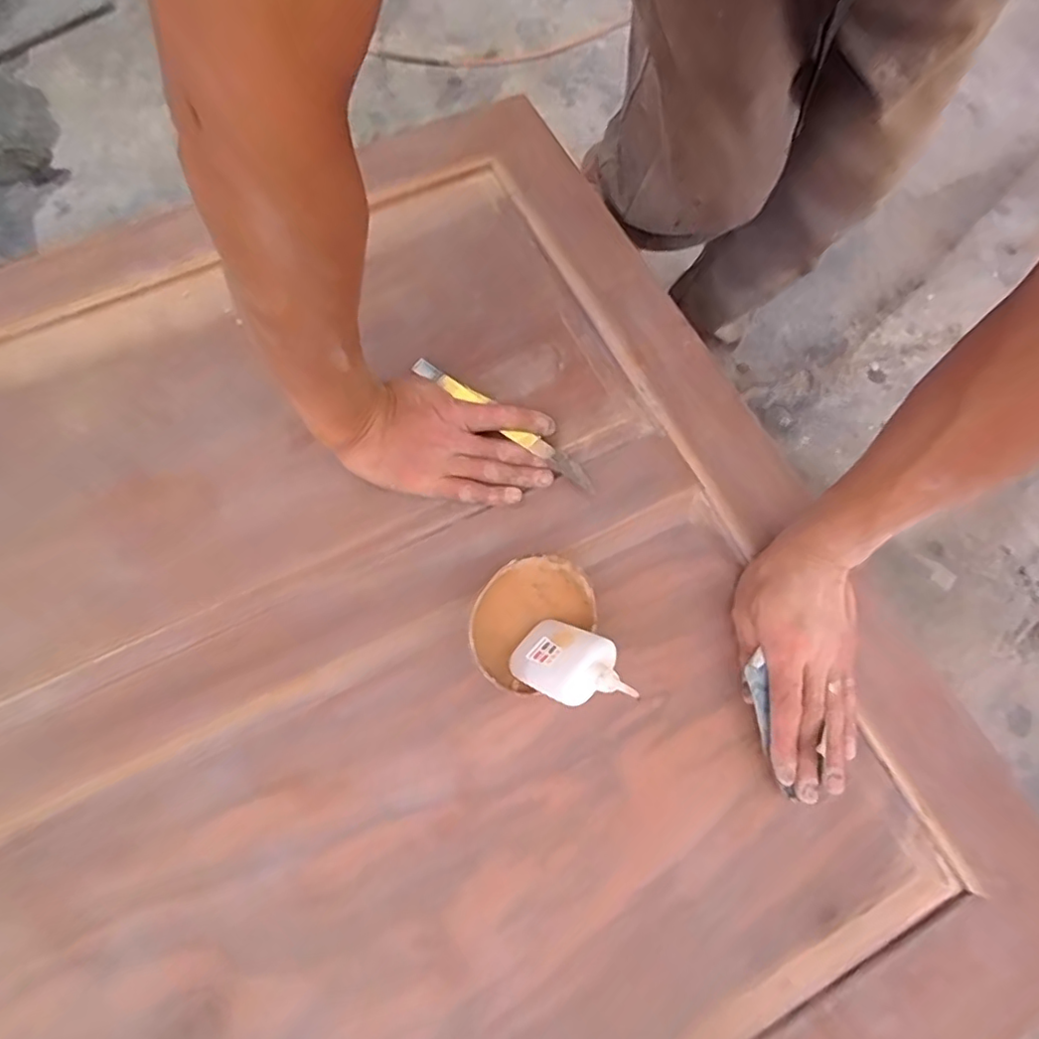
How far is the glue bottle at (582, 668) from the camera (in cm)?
41.0
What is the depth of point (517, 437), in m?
0.50
